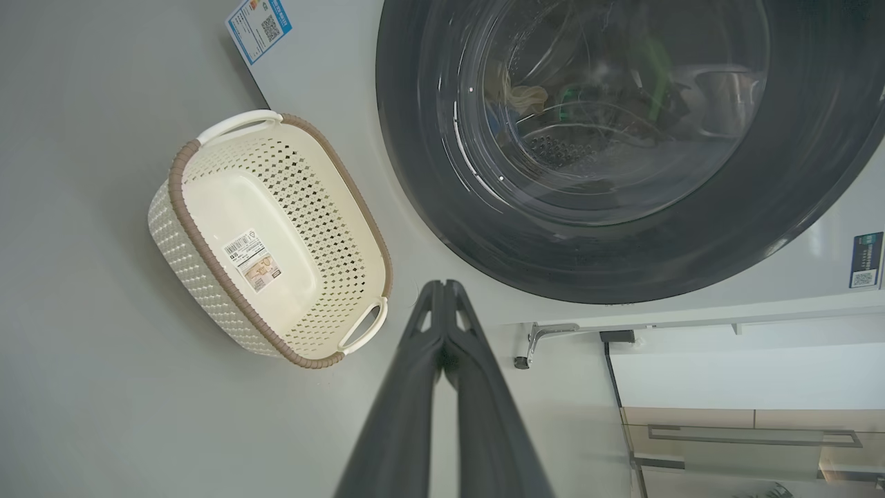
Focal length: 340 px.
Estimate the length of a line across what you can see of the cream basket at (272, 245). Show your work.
Physical size ~ 24.6 cm
Edge pixels: (195, 297), (356, 190)
Size in pixels = sqrt((356 - 195)**2 + (297 - 190)**2) = 193 px
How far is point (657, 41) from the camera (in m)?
0.348
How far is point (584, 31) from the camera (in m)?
0.371
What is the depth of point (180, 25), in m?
0.474
